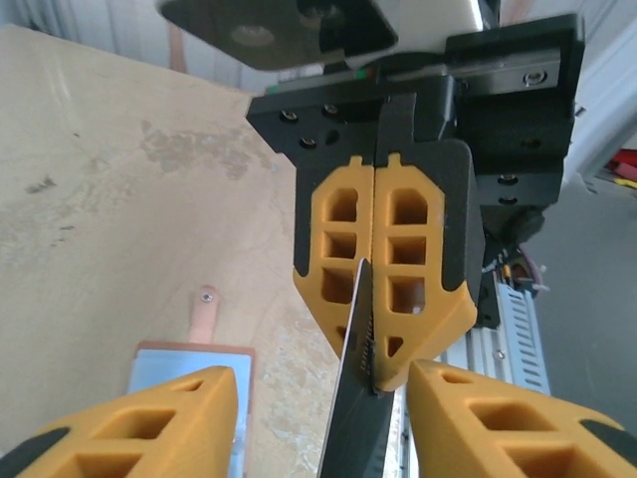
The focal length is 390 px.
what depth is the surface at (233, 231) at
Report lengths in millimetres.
453 millimetres.
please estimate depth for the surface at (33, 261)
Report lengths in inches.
14.9 inches.
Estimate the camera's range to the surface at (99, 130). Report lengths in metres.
0.519 metres.
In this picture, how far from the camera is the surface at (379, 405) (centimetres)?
11.6 centimetres.
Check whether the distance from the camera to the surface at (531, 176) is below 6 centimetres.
Nope.
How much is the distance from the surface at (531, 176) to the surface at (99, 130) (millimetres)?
546 millimetres.
